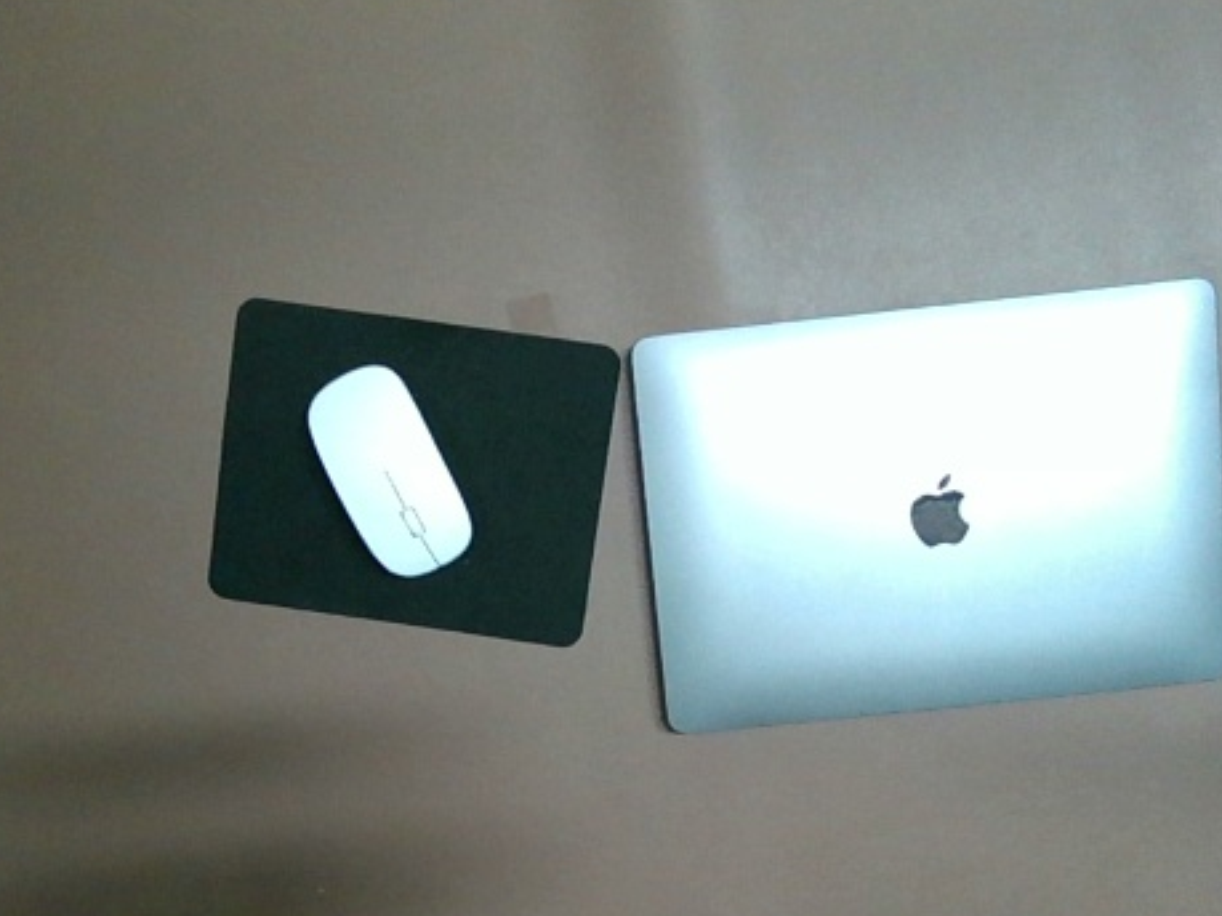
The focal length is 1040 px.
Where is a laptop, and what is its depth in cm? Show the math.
Location: (922, 509)
Endpoints: (920, 309), (960, 704)
Span in the image = √((960 - 920)² + (704 - 309)²) = 397 px
True span ≈ 20.9 cm
Distance from the camera = focal length · true span / span in the image = 1040 · 20.9 / 397 = 54.8 cm
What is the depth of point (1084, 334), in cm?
53.3
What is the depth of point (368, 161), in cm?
53.9
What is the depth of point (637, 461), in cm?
55.0
